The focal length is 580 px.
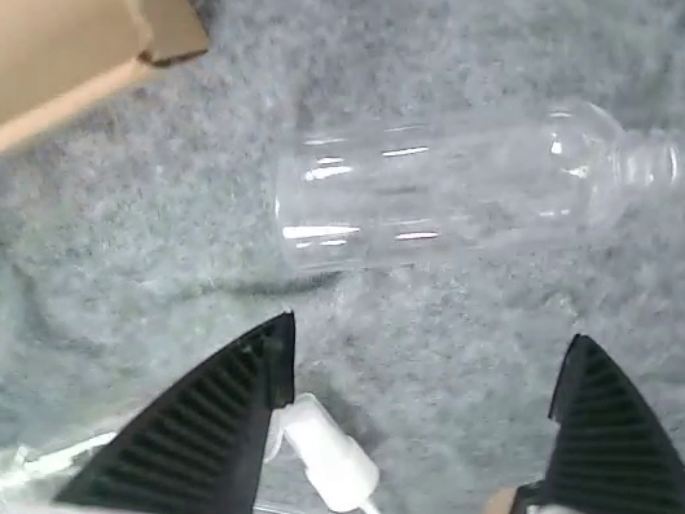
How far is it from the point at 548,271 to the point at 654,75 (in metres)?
0.069

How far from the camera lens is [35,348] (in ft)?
0.737

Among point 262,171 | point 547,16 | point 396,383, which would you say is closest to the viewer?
point 547,16

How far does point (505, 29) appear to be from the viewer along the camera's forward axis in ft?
0.570

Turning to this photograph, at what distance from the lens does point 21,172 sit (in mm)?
201

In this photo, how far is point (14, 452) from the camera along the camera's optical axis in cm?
24.2

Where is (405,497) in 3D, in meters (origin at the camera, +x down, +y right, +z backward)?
(0.099, 0.026, -0.244)

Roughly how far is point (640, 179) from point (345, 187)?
95 mm

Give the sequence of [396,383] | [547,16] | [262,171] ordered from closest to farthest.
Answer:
[547,16], [262,171], [396,383]

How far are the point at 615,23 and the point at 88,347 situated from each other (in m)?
0.211

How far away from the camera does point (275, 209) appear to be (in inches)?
7.82

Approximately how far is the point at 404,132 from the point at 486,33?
3.8 cm

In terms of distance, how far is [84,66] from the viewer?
0.186m

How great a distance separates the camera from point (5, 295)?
218 mm

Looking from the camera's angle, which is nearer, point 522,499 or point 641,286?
point 641,286

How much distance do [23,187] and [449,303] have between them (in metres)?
0.153

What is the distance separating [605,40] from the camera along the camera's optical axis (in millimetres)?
173

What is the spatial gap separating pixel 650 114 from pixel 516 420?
0.389ft

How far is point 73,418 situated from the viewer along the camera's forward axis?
0.771ft

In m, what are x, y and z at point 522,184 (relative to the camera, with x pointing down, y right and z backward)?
(-0.024, 0.059, -0.189)

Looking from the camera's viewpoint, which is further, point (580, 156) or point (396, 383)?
point (396, 383)

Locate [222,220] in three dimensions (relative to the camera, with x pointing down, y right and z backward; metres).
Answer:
(-0.013, -0.042, -0.201)

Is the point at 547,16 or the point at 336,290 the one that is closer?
the point at 547,16
